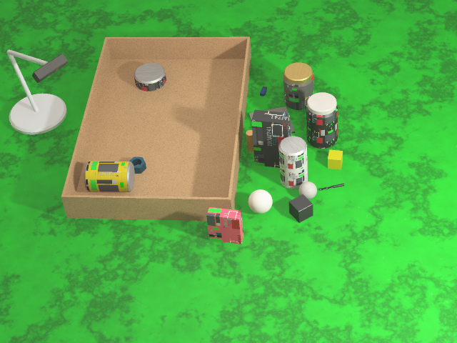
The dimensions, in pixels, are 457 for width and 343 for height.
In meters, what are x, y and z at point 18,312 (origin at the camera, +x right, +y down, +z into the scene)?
(-0.465, 0.312, 2.244)

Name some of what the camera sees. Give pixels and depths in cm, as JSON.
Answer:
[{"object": "jar", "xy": [322, 120], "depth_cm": 245.9}, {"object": "can", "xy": [150, 77], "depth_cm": 271.8}]

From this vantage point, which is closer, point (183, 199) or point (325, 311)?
point (325, 311)

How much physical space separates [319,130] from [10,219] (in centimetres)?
78.0

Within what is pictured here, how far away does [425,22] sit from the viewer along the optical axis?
9.379 feet

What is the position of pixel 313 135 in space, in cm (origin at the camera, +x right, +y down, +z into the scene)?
(21.1, -8.9, 250.5)

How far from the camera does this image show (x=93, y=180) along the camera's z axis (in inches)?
95.76

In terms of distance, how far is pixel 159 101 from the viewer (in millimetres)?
2700

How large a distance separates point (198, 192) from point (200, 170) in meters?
0.075

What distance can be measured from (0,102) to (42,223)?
1.576 ft

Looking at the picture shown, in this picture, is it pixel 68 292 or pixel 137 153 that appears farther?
pixel 137 153

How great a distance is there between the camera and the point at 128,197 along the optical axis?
7.749ft

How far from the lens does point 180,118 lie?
2648mm

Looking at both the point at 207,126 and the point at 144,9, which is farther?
the point at 144,9

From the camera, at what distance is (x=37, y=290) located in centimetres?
228.4

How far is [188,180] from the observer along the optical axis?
2.487 meters

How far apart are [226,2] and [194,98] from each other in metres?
0.431

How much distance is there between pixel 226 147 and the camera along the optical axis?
2559 millimetres
